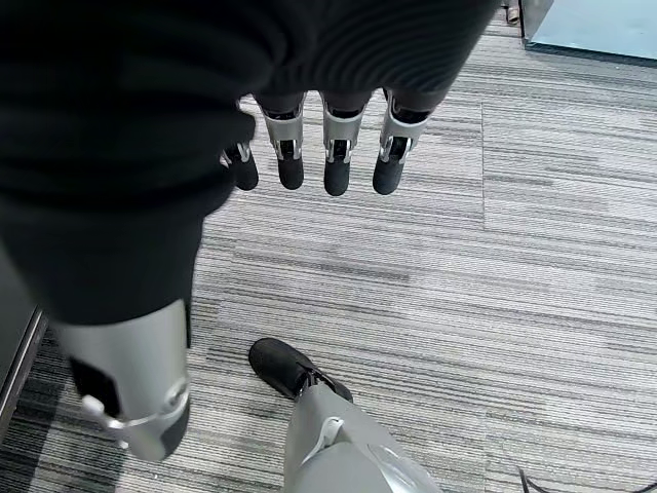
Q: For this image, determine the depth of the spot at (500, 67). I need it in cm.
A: around 72.8 cm
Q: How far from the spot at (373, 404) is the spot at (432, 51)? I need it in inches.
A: around 20.4 in
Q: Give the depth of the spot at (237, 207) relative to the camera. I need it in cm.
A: around 63.4 cm
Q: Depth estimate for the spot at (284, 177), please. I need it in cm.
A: around 18.3 cm
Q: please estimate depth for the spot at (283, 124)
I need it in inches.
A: around 5.6 in
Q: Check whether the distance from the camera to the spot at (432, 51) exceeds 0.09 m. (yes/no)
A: no
